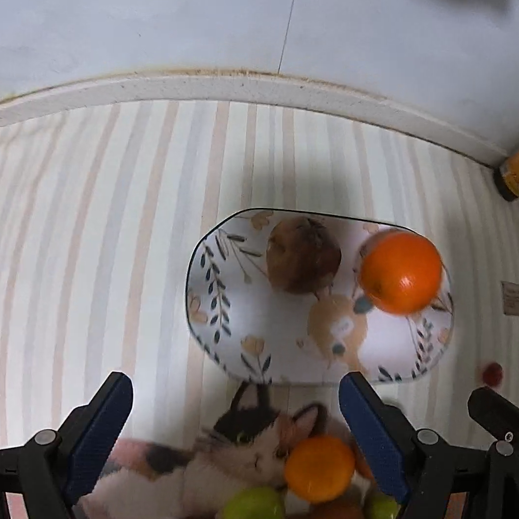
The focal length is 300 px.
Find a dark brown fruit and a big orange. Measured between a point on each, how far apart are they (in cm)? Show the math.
Dark brown fruit: pixel (303, 256), depth ≈ 22.5 cm
Big orange: pixel (402, 273), depth ≈ 21.9 cm
Gap in the image plane ≈ 8.5 cm
Depth gap = 22.5 − 21.9 = 0.6 cm
Total distance = √(gap in the image plane² + depth gap²) = √(8.5² + 0.6²) = 8.5 cm
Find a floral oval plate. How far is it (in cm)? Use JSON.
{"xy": [227, 342], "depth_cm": 26.4}
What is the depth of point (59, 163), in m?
0.309
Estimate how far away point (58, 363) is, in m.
0.267
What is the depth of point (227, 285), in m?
0.279
